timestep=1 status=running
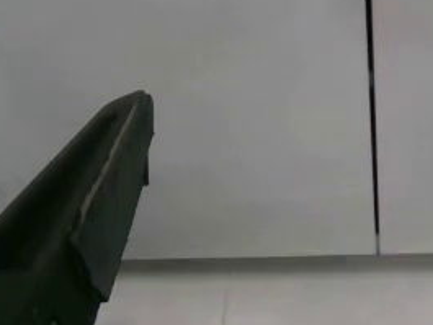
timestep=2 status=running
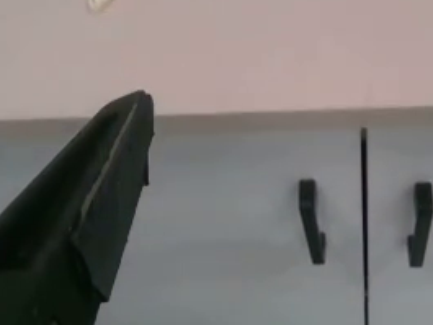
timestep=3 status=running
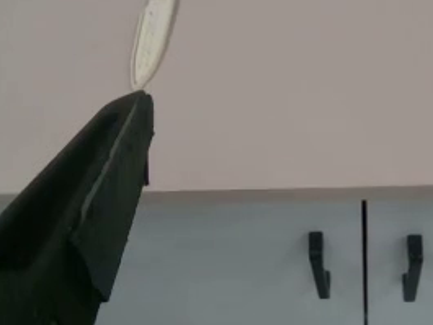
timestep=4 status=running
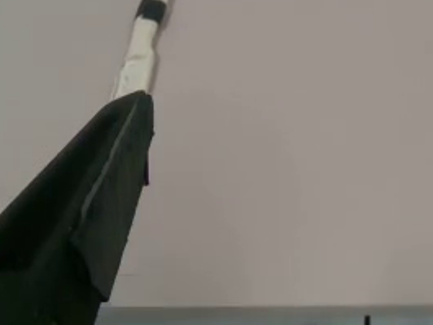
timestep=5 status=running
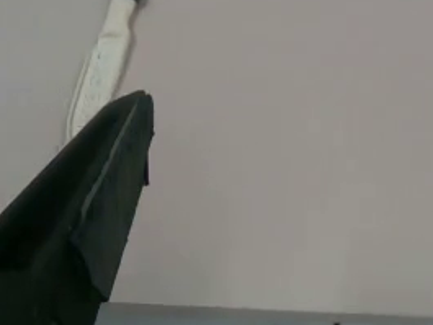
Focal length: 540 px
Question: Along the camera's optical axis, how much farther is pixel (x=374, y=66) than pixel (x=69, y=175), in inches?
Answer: The depth offset of pixel (x=374, y=66) relative to pixel (x=69, y=175) is 11.6 inches.

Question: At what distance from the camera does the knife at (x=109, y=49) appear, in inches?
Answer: The knife at (x=109, y=49) appears at a camera distance of 16.9 inches.

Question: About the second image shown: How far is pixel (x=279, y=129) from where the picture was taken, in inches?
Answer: Relative to the camera, pixel (x=279, y=129) sits at a depth of 11.9 inches.

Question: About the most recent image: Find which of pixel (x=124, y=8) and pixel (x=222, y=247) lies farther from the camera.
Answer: Between pixel (x=124, y=8) and pixel (x=222, y=247), the object deeper in the scene is pixel (x=124, y=8).

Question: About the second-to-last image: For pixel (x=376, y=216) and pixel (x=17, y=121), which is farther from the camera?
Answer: Of pixel (x=376, y=216) and pixel (x=17, y=121), the one with the larger depth is pixel (x=17, y=121).

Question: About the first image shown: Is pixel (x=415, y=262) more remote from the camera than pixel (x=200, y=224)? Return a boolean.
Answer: true

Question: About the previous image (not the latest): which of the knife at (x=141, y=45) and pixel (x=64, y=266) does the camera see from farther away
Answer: Comparing the knife at (x=141, y=45) with pixel (x=64, y=266), the object at greater depth is the knife at (x=141, y=45).

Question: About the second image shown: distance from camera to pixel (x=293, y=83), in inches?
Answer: The range from the camera to pixel (x=293, y=83) is 11.9 inches.

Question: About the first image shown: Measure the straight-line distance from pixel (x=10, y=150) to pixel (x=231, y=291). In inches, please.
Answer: From pixel (x=10, y=150) to pixel (x=231, y=291) it is 12.8 inches.

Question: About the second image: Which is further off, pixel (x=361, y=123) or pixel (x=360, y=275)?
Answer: Out of pixel (x=361, y=123) and pixel (x=360, y=275), the one further from the camera is pixel (x=360, y=275).

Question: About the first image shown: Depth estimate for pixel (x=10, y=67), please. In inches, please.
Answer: The camera sees pixel (x=10, y=67) at a depth of 15.5 inches.

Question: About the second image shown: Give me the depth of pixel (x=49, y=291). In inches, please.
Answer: Relative to the camera, pixel (x=49, y=291) sits at a depth of 3.3 inches.

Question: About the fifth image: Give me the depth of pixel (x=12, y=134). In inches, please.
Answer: From the lens, pixel (x=12, y=134) is about 15.6 inches away.

